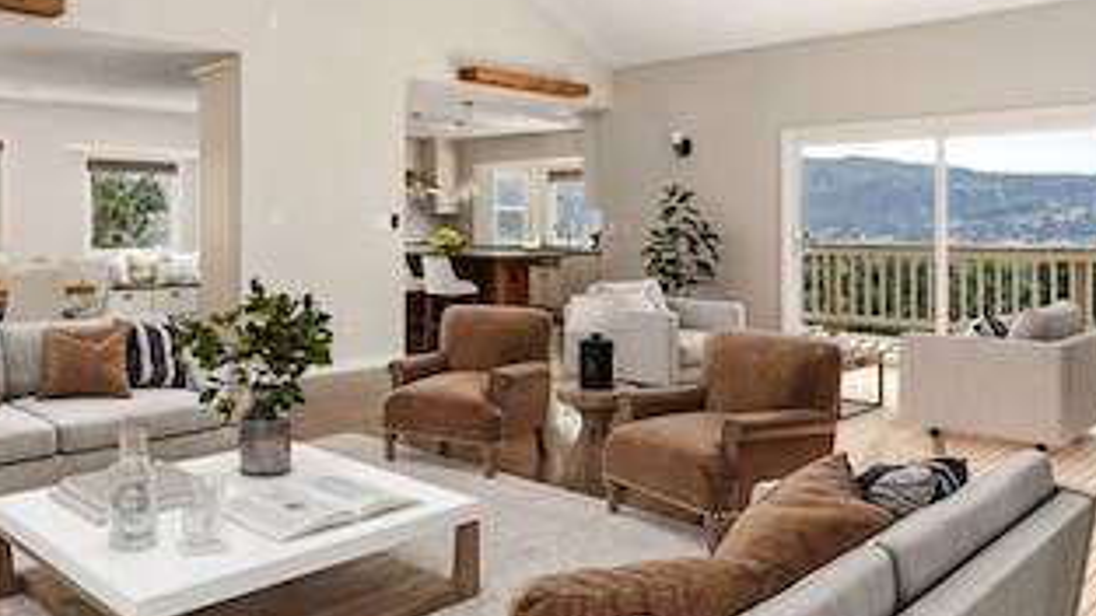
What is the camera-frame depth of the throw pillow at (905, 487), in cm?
204.3
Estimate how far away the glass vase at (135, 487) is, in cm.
265.8
